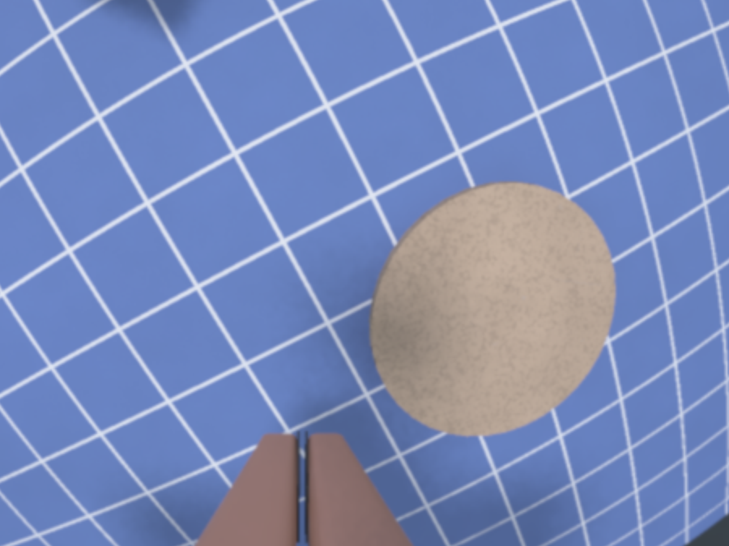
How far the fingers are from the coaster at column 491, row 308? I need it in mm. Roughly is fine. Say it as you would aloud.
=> eighty-two millimetres
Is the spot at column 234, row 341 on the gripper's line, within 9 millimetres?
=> no
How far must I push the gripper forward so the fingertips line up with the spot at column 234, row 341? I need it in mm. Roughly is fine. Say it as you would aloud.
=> fifty-three millimetres
